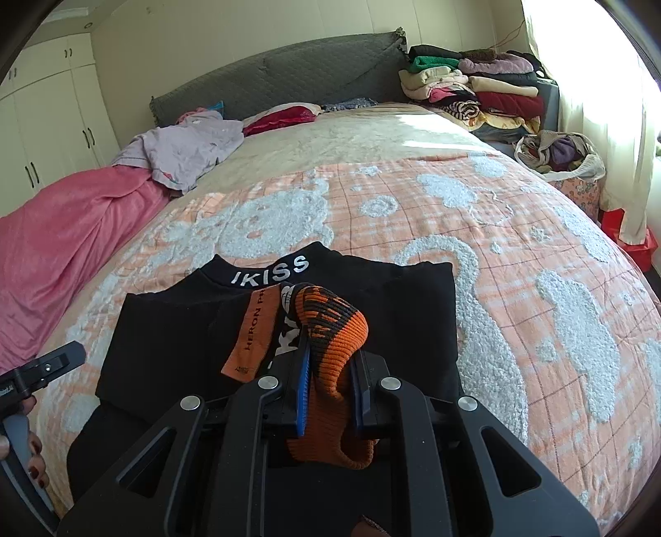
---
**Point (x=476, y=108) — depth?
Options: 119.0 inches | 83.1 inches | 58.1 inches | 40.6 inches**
40.6 inches

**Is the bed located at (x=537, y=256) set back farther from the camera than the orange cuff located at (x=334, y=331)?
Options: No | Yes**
Yes

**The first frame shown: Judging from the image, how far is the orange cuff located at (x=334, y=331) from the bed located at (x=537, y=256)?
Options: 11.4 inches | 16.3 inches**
11.4 inches

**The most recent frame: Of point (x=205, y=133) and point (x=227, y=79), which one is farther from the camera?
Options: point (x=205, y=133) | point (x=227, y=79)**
point (x=227, y=79)

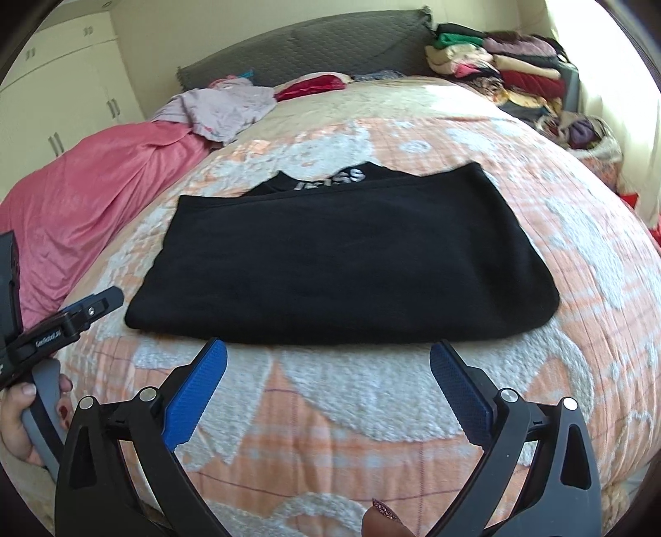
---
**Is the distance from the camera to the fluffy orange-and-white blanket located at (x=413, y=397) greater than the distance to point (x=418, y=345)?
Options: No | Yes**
No

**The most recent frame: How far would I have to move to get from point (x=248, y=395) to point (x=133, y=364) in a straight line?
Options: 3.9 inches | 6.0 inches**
6.0 inches

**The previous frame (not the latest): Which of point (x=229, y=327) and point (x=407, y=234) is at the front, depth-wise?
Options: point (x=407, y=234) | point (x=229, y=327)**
point (x=229, y=327)

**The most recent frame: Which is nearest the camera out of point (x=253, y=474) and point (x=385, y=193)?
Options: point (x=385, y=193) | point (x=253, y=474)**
point (x=253, y=474)

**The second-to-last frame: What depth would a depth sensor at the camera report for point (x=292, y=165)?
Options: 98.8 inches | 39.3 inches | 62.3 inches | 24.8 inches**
24.8 inches

